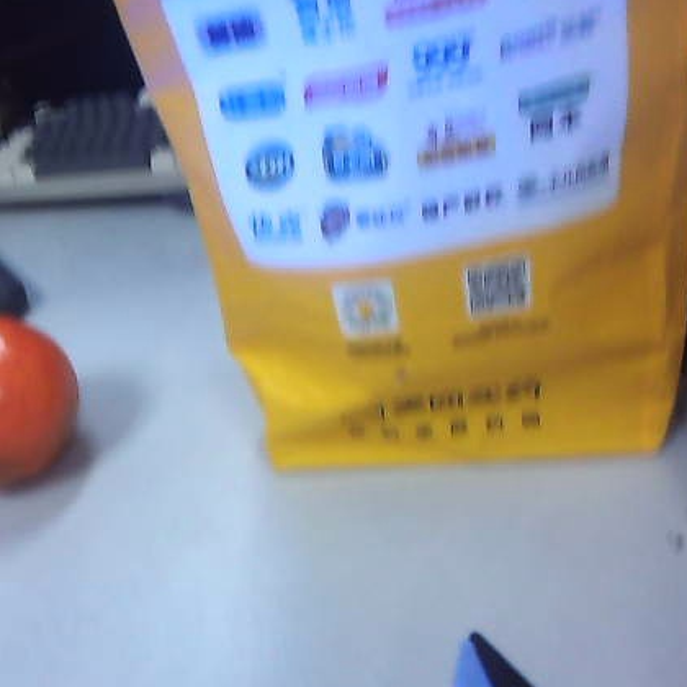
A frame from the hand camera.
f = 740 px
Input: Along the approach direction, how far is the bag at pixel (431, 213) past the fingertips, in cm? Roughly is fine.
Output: Approximately 15cm.
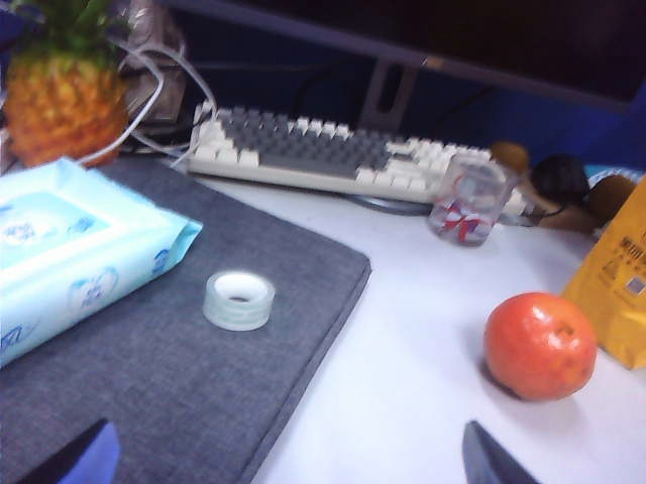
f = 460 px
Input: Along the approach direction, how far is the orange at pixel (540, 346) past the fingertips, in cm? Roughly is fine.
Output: Approximately 18cm.
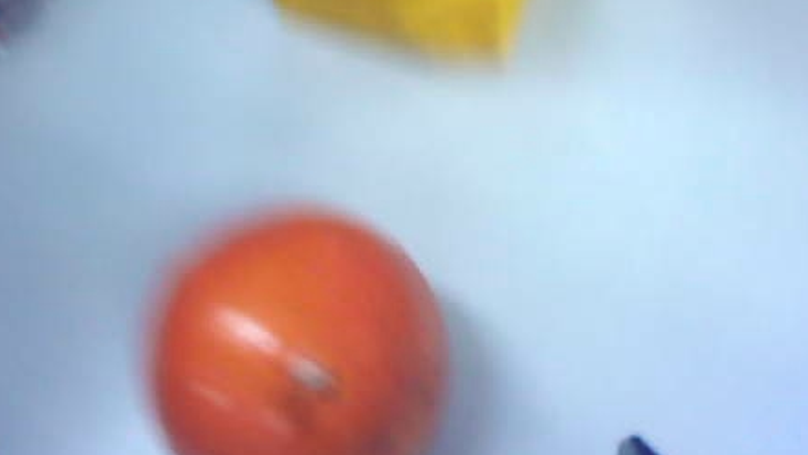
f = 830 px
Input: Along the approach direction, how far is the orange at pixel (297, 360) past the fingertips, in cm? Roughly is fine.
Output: Approximately 7cm.
